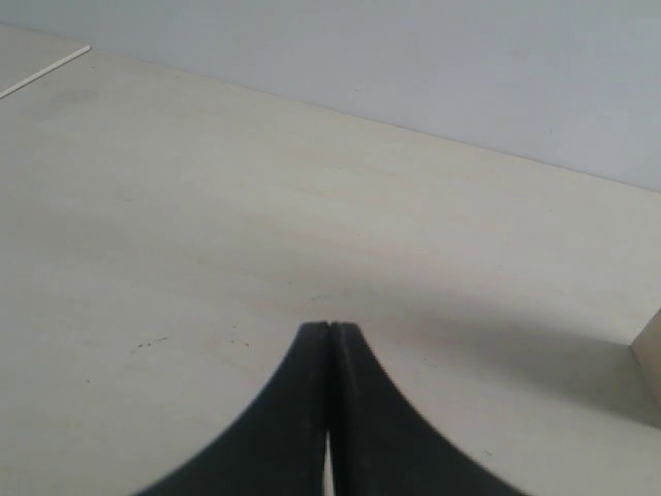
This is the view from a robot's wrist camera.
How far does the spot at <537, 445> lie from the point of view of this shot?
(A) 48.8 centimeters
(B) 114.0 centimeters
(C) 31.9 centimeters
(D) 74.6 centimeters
C
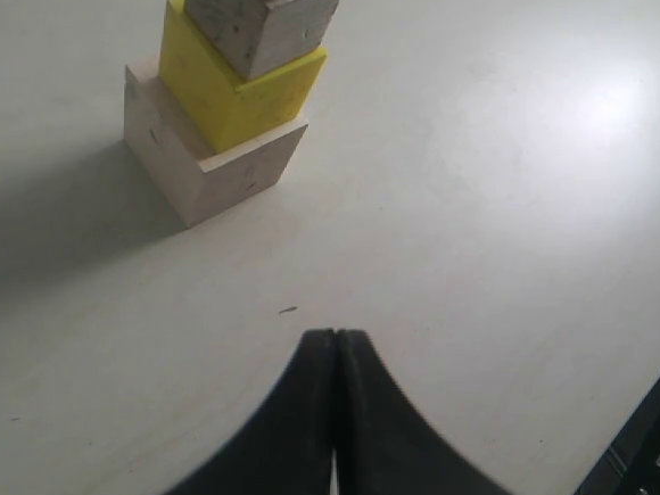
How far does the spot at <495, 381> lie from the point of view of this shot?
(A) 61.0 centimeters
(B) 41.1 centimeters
B
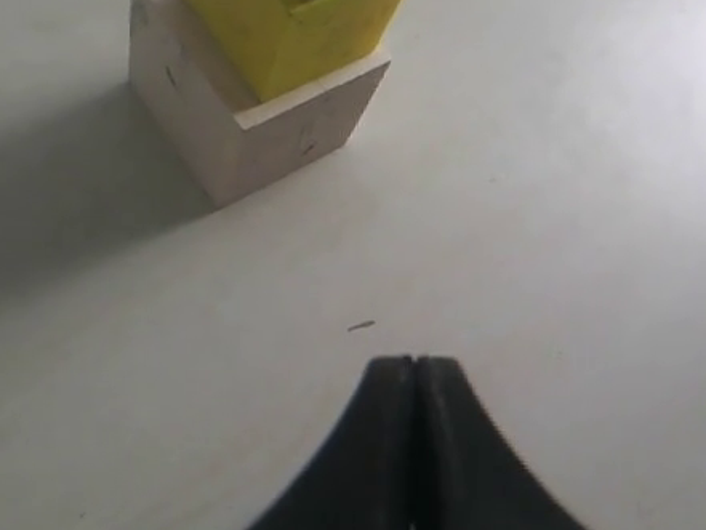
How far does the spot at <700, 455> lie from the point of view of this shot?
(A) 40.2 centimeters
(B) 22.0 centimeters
A
